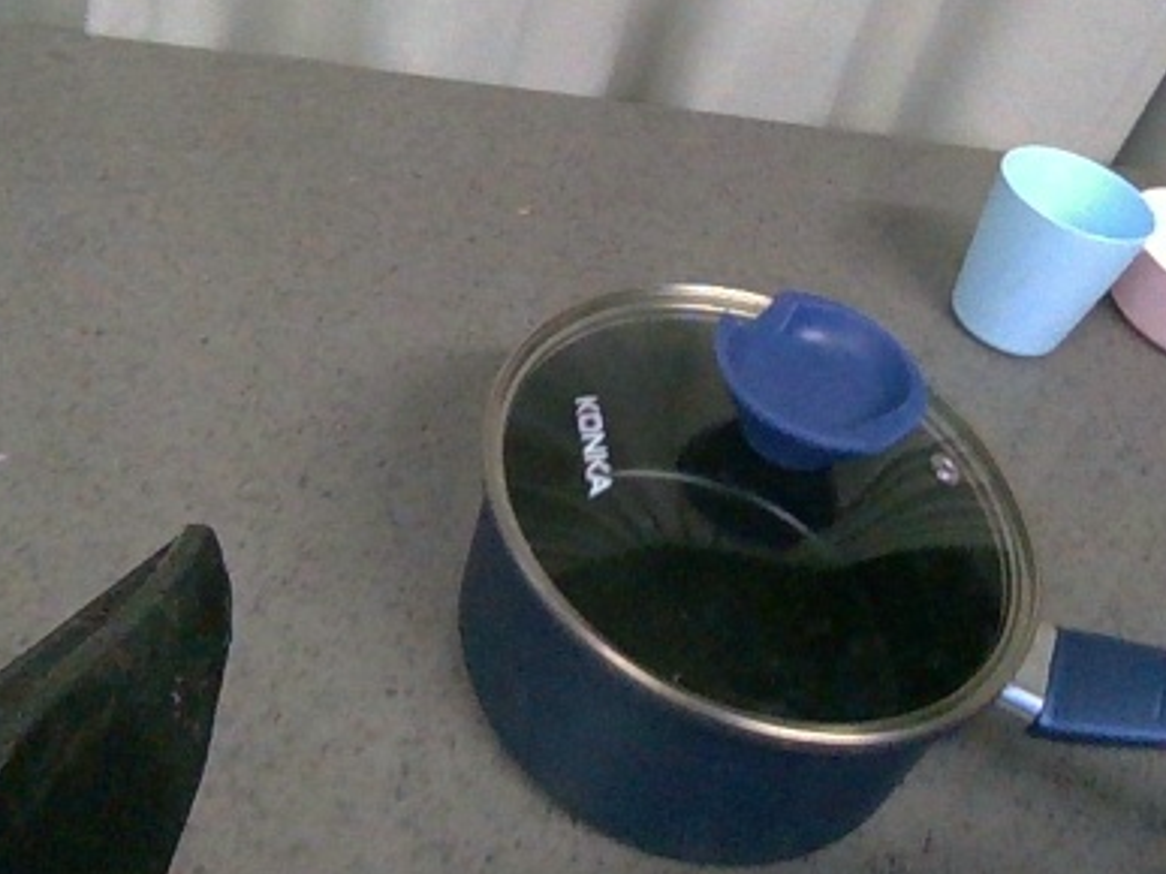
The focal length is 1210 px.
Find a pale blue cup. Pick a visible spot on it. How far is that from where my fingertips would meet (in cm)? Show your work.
Where the fingertips would meet: at (692, 578), depth ≈ 10.2 cm
Pale blue cup: at (1022, 245), depth ≈ 55.6 cm
Ahead = object depth − fingertip depth = 55.6 − 10.2 = 45.4 cm
Right of the fingertips ≈ 19.3 cm
Down from the fingertips ≈ -5.8 cm
Distance = √(ahead² + right² + down²) = √(45.4² + 19.3² + (-5.8)²) = 49.7 cm
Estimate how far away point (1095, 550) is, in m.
0.500
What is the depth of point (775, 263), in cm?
60.7
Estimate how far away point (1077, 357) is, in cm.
60.7
